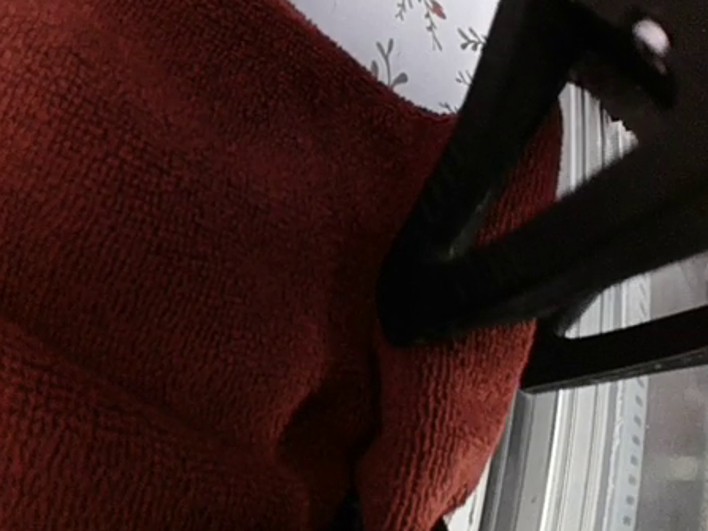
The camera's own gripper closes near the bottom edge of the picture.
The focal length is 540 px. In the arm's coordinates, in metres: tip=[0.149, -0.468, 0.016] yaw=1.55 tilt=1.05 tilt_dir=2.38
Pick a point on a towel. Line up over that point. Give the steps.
Towel: pixel (149, 189)
Where the gripper would land: (374, 517)
Gap right in the picture ≈ -0.051 m
Gap up in the picture ≈ 0.051 m
Picture right, in the arm's axes = (cos(yaw), sin(yaw)) = (cos(1.55), sin(1.55)) = (0.021, 1.000)
Picture up, in the arm's axes = (-sin(yaw), cos(yaw)) = (-1.000, 0.021)
Move = gap right × picture right + gap up × picture up = -0.051 × (0.021, 1.000) + 0.051 × (-1.000, 0.021) = (-0.052, -0.050) m
New position = tip + move = (0.149, -0.468) + (-0.052, -0.050) = (0.097, -0.518) m
Length of the move = √((-0.052)² + (-0.050)²) = 0.072 m
Already lined up (within 0.02 m)? 0.072 ≥ 0.02, so no
